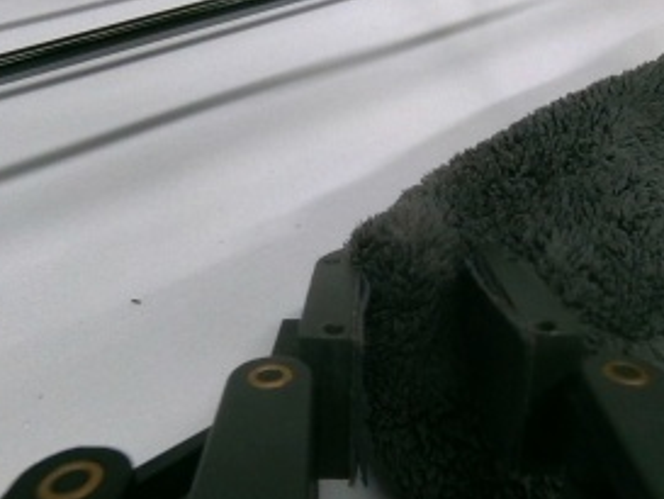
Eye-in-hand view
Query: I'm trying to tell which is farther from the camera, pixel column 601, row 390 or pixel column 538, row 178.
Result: pixel column 538, row 178
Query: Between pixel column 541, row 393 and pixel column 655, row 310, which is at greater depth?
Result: pixel column 655, row 310
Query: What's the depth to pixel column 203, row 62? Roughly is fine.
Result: 136 millimeters
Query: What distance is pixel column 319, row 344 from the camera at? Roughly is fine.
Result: 71 millimeters
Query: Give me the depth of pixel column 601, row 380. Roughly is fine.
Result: 62 millimeters
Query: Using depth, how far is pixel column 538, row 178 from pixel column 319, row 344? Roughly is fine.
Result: 60 millimeters
